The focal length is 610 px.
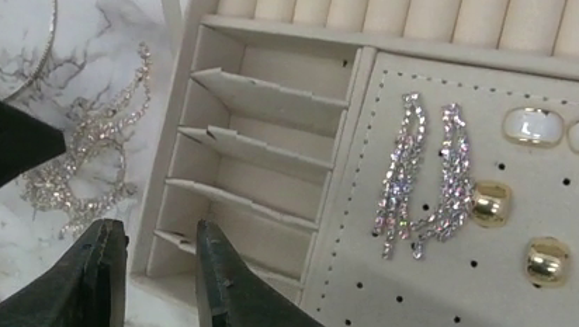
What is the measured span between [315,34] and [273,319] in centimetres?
13.2

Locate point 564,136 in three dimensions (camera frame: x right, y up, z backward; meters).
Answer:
(0.072, 0.007, -0.177)

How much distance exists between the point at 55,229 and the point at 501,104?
0.851 ft

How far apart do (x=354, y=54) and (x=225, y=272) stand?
120 millimetres

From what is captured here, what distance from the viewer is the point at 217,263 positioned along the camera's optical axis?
0.109 meters

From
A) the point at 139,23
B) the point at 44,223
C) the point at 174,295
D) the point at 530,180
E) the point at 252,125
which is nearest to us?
the point at 530,180

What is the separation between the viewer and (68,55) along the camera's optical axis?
34.5 cm

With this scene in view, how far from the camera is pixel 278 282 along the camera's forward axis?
0.205 meters

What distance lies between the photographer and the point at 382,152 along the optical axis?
19.3 cm

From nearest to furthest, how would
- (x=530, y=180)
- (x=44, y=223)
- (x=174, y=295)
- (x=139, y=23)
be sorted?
(x=530, y=180) < (x=174, y=295) < (x=139, y=23) < (x=44, y=223)

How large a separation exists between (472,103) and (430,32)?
0.027 metres

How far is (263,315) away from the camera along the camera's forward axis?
0.087 metres

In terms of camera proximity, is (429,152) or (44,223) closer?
(429,152)

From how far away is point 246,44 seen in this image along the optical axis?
23.4 centimetres

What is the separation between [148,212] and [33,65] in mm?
191

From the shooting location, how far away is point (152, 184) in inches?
8.58

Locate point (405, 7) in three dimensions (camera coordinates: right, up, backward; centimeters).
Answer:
(3.6, 5.0, -20.3)

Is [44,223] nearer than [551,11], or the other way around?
[551,11]

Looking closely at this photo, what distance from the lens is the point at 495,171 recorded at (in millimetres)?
182

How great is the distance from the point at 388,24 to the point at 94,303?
0.467ft

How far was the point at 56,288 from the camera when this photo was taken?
0.093 m

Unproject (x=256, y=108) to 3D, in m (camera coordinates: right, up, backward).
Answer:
(-0.013, 0.021, -0.231)

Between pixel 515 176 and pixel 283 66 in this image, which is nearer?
pixel 515 176
